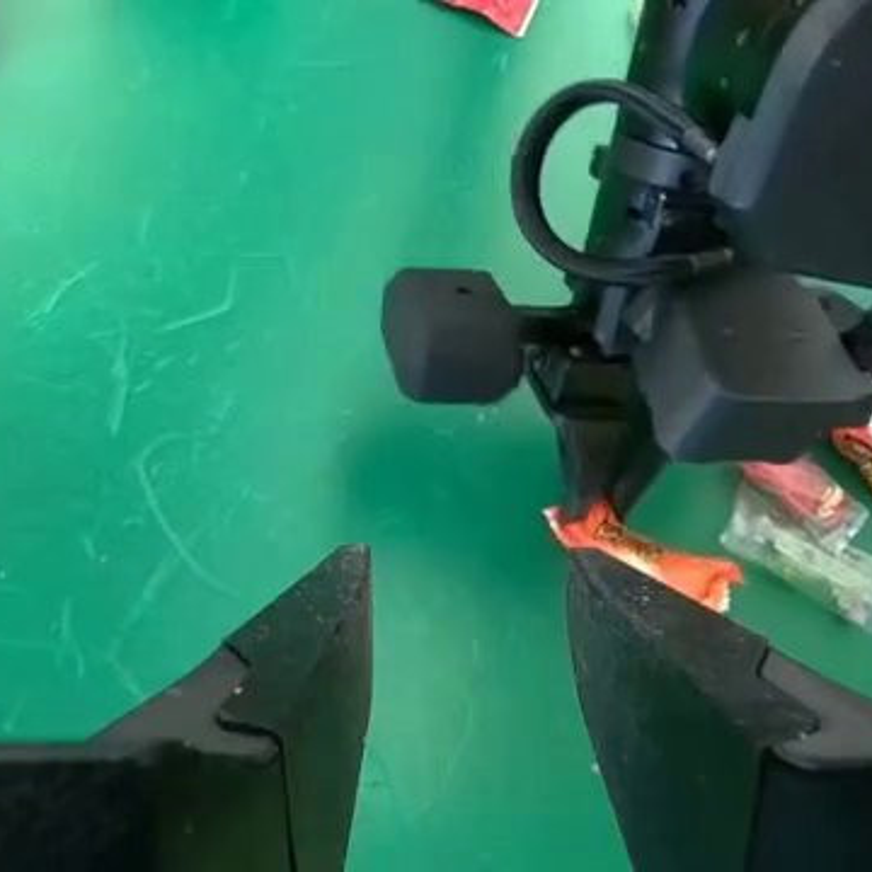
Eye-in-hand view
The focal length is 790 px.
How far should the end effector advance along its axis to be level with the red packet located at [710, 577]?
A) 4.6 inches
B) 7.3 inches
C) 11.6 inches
B) 7.3 inches
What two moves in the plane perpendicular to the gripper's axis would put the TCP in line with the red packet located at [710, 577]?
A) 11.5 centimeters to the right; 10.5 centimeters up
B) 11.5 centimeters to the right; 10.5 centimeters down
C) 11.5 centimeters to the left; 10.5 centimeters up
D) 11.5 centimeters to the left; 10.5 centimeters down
B) 11.5 centimeters to the right; 10.5 centimeters down
